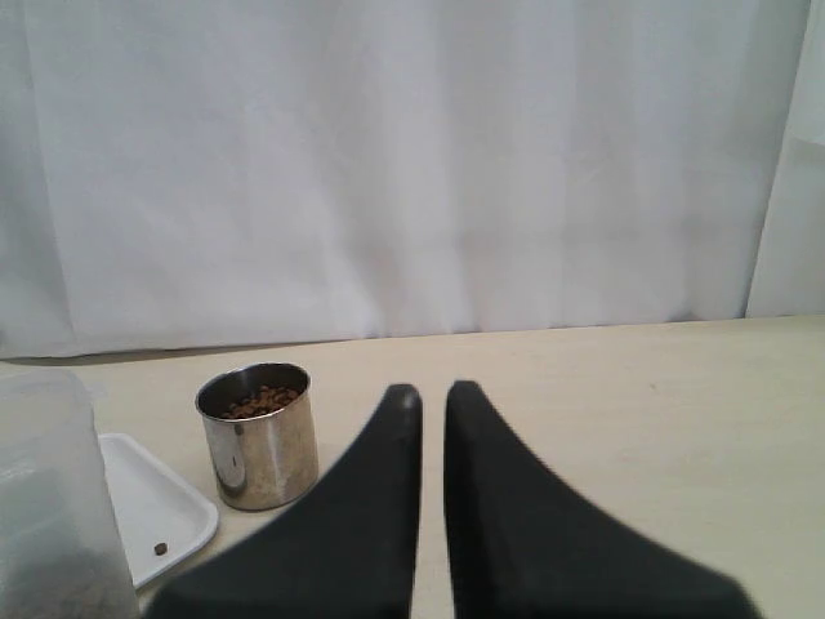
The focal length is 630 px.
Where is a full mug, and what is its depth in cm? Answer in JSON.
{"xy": [258, 437], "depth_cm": 44.6}
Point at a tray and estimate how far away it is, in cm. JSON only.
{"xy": [155, 498], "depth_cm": 48.8}
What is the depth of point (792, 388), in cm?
59.7
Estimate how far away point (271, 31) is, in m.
0.629
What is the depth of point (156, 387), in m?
0.666
